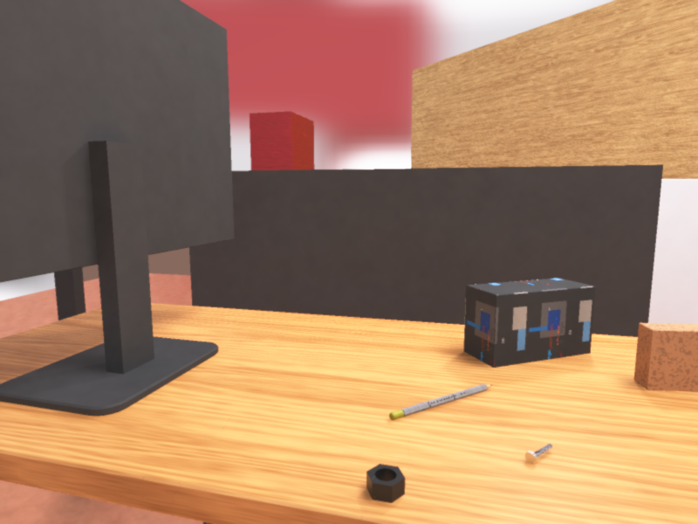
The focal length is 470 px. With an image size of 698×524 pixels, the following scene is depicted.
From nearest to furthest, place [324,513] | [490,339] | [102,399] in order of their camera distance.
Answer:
[324,513], [102,399], [490,339]

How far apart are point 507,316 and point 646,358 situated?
0.157 m

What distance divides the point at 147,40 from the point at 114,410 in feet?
1.505

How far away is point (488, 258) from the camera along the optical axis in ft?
3.376

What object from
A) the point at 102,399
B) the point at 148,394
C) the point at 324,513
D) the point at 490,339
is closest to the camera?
the point at 324,513

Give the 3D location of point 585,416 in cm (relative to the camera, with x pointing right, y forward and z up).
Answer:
(23.8, 47.6, -15.5)

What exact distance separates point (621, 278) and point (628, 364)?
40.9cm

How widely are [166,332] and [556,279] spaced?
24.03 inches

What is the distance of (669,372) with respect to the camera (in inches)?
20.98

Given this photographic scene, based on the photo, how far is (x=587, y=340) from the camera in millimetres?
655

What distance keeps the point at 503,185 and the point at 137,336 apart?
76.6 cm

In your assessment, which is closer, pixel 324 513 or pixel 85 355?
pixel 324 513

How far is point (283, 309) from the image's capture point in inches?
46.29

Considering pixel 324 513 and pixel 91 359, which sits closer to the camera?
pixel 324 513

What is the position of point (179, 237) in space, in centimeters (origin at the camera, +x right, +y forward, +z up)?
(-25.0, 69.5, 3.7)

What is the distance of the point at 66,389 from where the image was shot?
1.700ft

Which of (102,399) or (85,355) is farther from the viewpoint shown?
(85,355)

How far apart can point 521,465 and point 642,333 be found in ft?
0.880

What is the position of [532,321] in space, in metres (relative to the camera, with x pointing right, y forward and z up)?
(0.240, 0.617, -0.078)

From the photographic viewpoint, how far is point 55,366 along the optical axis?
23.06 inches

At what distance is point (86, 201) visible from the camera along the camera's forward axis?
0.531 m

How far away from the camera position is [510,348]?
611mm

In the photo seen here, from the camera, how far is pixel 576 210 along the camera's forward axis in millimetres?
970
